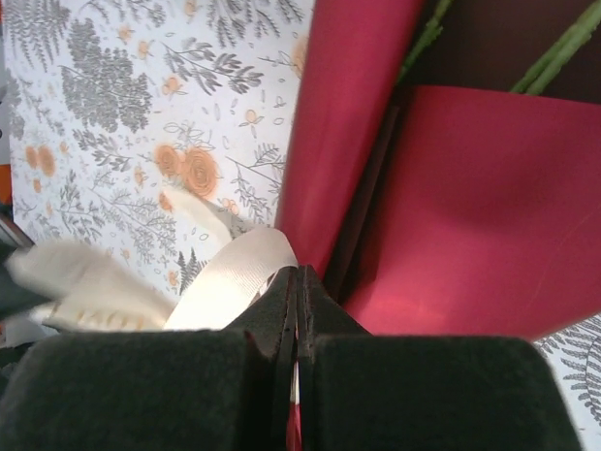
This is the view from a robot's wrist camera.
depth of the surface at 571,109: 5.0in.
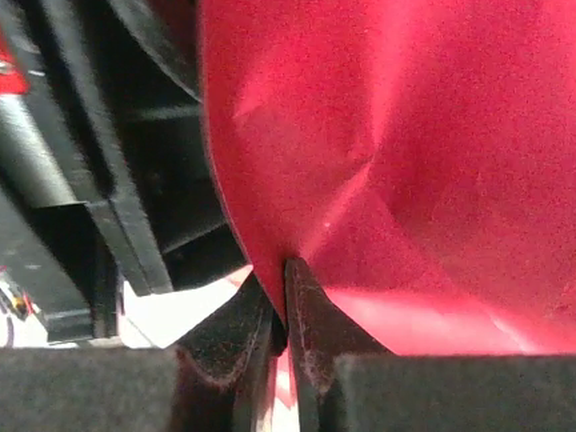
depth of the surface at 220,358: 3.0in.
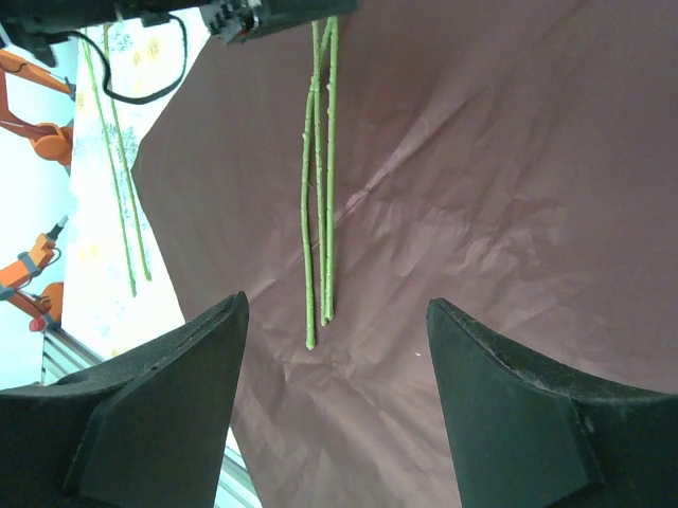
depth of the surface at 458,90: 11.2in.
